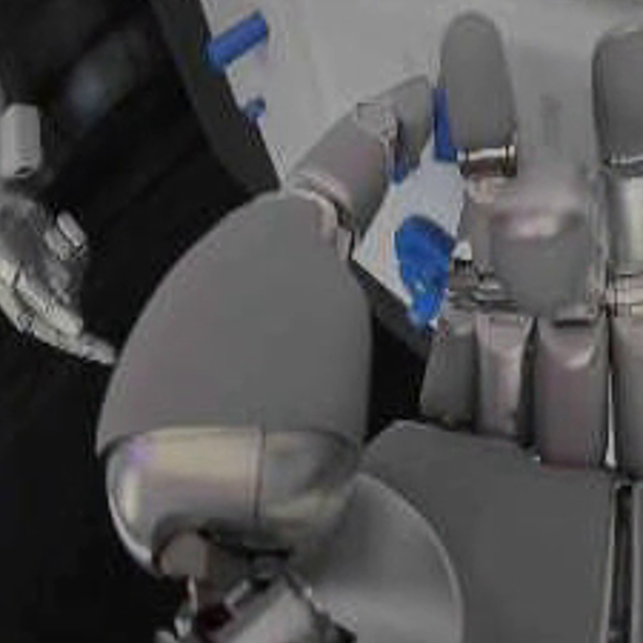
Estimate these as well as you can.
Quick one: depth of the spot at pixel x=590, y=504 in centimetres? Answer in JSON.
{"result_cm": 6}
How much distance separates the camera from the spot at pixel x=318, y=95 in centimetres? Answer in JSON.
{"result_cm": 21}
Checking: how far is the spot at pixel x=590, y=504 from the spot at pixel x=541, y=7 in centimetres? Answer in JSON.
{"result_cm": 10}
How far back is the spot at pixel x=255, y=90 relative to the spot at pixel x=384, y=1, as seen by the camera in centimetres? Answer in JSON.
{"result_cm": 15}
How much farther off is the spot at pixel x=407, y=212 than the spot at pixel x=541, y=7 in centimetres? Answer in JSON.
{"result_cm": 13}
Tell me how far into the scene the spot at pixel x=287, y=130 sits, measured from the camera. Measure in centimetres. Answer in JSON.
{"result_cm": 27}
In three-dimensional space, how far apart are the spot at pixel x=384, y=1 and the spot at pixel x=407, y=212 in centimetres? Answer in JSON.
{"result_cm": 10}
